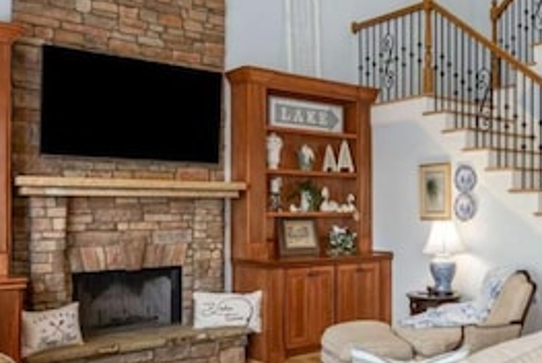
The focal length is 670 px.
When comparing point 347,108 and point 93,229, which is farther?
point 347,108

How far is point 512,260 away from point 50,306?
3.66 metres

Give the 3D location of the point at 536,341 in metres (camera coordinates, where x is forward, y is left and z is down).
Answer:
(2.13, -0.90, 0.54)

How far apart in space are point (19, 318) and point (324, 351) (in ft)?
6.81

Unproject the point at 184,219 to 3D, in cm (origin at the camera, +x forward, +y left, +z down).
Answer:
(607, 72, 34)

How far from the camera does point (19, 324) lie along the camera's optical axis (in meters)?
4.90

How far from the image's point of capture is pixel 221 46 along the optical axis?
6.36 m

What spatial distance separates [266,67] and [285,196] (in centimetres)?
127

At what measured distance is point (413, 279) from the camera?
6.37 meters

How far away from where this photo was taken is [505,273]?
5.10 meters

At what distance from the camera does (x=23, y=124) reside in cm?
535

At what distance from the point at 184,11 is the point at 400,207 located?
2.67 metres

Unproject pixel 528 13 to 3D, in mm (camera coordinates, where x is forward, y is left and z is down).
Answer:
(7541, -3033, -1979)

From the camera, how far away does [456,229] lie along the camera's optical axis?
586 centimetres

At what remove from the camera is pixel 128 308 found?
598 cm

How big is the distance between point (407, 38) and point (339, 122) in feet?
4.48

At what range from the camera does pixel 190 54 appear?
6.16 meters

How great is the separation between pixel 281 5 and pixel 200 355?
3.43 m

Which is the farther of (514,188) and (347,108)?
(347,108)

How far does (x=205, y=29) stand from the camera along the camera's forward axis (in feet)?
20.6
